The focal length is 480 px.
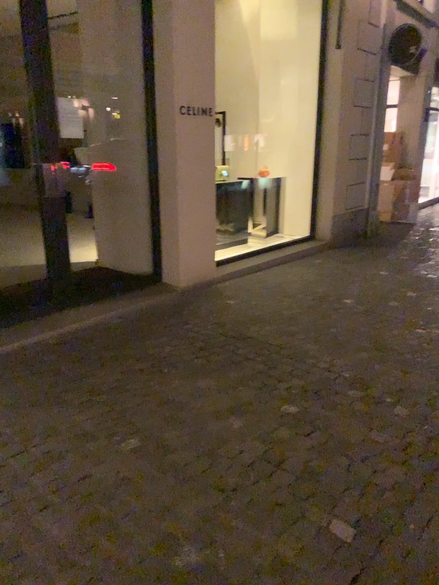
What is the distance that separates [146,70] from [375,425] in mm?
3502

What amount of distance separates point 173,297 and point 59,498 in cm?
266

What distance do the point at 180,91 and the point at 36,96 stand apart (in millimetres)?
1286

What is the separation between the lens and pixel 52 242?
388cm

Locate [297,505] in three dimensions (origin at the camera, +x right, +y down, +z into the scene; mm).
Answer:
(329, 915, 2025)

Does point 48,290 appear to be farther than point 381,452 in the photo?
Yes

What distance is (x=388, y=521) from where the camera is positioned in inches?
77.0

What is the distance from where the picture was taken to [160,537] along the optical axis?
1843mm

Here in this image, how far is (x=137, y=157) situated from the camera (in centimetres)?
455

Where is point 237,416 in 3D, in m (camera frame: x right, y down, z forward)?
(0.11, 0.72, 2.68)

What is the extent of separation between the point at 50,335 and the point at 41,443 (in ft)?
4.57

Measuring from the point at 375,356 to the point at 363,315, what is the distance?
85cm

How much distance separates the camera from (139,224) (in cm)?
478

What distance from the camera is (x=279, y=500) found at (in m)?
2.05

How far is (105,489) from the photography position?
208 centimetres

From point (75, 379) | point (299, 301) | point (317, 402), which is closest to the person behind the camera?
point (317, 402)

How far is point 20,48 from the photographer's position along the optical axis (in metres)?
3.51

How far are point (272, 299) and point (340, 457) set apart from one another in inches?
92.5

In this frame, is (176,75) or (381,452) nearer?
(381,452)

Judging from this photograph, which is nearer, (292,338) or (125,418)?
(125,418)

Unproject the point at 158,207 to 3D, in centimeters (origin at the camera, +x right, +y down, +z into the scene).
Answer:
(-58, -75, 466)

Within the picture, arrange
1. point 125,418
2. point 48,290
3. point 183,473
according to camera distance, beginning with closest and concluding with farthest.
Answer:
point 183,473
point 125,418
point 48,290

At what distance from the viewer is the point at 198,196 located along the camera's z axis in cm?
471
